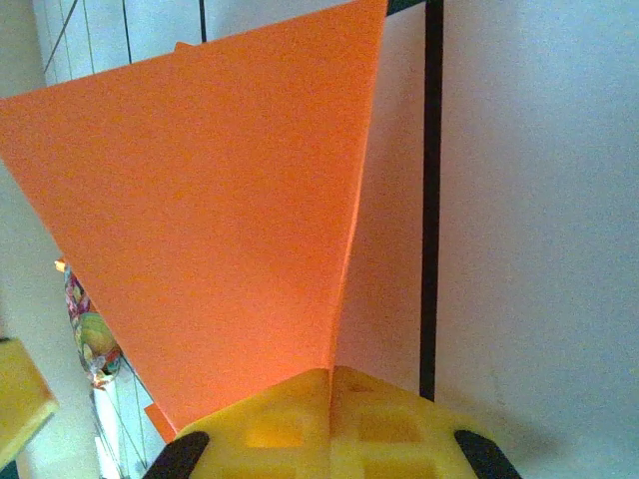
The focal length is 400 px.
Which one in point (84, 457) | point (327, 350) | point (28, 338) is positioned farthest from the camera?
point (84, 457)

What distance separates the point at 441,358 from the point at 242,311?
0.186 ft

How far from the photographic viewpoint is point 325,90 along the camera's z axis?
8.5 cm

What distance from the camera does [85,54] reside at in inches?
12.07

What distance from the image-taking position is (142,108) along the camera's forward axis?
99 mm

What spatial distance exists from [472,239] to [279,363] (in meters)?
0.067

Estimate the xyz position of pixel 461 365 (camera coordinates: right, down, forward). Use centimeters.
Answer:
(2.8, 2.4, 7.8)

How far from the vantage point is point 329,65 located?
8.2 centimetres

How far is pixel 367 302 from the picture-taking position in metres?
0.096

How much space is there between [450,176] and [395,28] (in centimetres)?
3.2

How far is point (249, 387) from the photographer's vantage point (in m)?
0.119

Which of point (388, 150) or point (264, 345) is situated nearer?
point (388, 150)

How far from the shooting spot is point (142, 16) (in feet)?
0.631

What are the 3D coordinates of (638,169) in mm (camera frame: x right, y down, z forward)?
(42, -10, 52)

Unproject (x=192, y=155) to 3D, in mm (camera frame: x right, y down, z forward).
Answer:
(-33, -23, 101)

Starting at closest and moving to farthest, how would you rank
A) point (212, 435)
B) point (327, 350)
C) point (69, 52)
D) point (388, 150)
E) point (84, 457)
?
1. point (212, 435)
2. point (388, 150)
3. point (327, 350)
4. point (69, 52)
5. point (84, 457)

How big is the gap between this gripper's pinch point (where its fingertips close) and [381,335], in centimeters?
1.8

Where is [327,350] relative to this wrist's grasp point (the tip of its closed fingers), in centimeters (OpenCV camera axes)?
(0.0, -0.6, 1.3)

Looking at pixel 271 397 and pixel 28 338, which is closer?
pixel 271 397

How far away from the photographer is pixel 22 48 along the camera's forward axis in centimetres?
53.7

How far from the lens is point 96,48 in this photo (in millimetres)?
275

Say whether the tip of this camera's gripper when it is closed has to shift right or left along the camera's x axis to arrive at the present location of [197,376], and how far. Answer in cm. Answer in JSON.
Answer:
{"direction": "left", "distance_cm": 4.1}

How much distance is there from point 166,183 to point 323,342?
6.0 centimetres

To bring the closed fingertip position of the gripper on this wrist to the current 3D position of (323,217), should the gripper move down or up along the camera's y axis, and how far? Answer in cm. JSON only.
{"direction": "up", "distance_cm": 4.1}

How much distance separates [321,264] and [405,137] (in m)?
0.037

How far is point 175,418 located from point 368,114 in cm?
11.8

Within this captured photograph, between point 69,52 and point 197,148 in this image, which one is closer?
point 197,148
